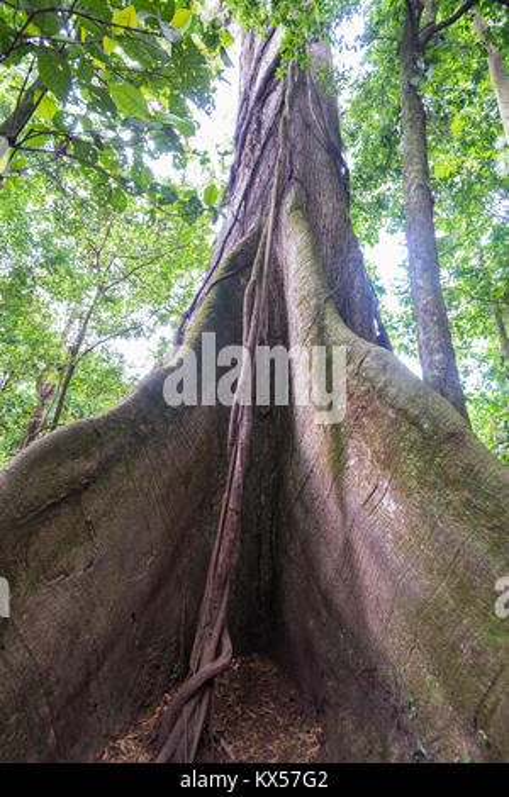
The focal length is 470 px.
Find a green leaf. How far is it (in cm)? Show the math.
Location: (55, 72)
Edges: (43, 48), (65, 99)
Size in pixels = √((65 - 43)² + (99 - 48)²) = 56 px
Physical size ≈ 13.0 cm
Distance = focal length · physical size / size in pixels = 470 · 13.0 / 56 = 109.1 cm
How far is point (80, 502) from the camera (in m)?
1.314
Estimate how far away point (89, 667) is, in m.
1.219
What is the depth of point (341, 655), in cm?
133.9
